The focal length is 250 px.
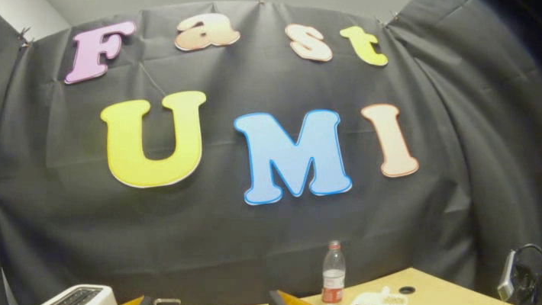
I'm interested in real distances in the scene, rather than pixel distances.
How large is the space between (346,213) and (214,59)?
0.78 meters

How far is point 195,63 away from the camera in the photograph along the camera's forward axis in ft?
2.76

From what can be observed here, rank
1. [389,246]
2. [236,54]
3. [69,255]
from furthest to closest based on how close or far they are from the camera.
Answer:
[236,54] → [389,246] → [69,255]

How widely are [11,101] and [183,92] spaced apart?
31.45 inches

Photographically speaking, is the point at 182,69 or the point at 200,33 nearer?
the point at 182,69

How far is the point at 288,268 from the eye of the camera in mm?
686

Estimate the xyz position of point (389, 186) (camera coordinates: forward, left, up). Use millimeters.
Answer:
(826, -448, -118)

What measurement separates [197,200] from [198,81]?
0.47 m

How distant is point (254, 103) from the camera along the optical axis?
817mm

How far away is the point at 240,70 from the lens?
2.834ft

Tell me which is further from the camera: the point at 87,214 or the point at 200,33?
the point at 200,33

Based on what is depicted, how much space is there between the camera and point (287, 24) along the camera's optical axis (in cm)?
104.8

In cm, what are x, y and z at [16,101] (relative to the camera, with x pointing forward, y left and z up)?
(58.5, 101.6, 32.9)

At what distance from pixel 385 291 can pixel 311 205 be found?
0.40m

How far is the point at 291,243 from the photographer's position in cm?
70.6

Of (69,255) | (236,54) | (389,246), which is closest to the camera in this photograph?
(69,255)

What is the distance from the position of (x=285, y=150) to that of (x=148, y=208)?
468 mm

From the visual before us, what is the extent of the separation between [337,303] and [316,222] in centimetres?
29.3

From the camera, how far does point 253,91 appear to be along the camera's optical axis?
0.84m

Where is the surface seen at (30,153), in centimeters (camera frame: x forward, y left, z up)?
(54.7, 82.4, 4.3)

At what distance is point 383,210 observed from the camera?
0.79 m

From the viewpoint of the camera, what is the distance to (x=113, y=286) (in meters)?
0.53

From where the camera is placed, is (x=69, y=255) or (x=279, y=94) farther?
(x=279, y=94)
